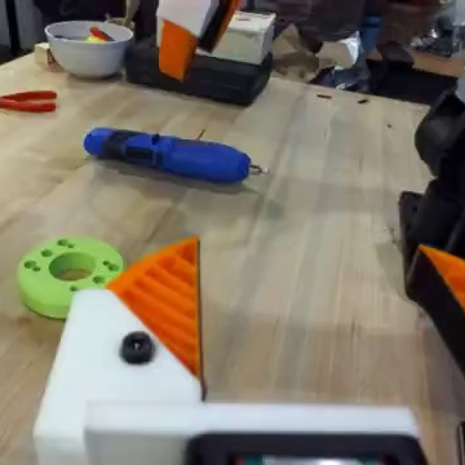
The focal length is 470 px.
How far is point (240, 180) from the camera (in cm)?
55.7
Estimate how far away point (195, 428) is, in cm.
10.1
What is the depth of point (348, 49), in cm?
151.8
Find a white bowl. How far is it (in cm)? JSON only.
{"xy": [87, 45], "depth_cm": 77.6}
